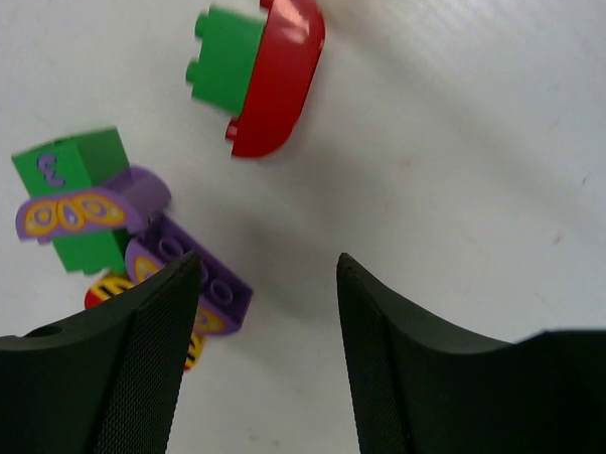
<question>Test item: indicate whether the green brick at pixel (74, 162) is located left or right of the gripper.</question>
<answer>Left</answer>
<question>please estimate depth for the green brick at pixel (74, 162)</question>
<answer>158 millimetres</answer>
